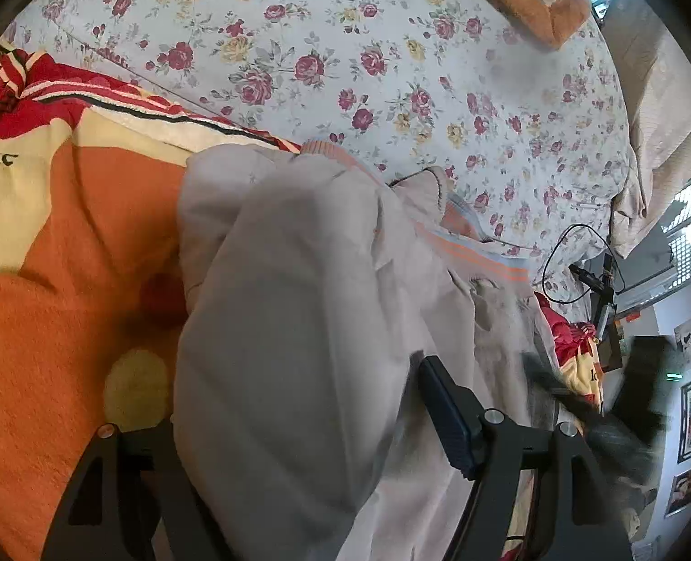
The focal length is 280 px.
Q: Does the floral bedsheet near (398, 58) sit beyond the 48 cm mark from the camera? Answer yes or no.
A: No
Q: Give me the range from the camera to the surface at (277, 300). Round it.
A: 8 cm
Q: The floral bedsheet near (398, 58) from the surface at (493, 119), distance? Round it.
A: 16 cm
